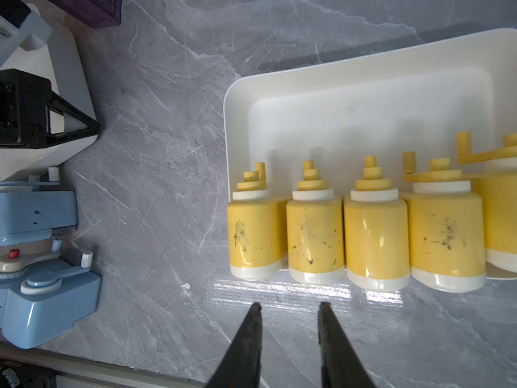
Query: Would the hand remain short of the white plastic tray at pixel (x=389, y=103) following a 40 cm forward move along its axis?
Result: no
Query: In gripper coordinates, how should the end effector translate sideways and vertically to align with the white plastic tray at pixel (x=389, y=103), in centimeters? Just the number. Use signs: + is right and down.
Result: [10.1, -6.2]
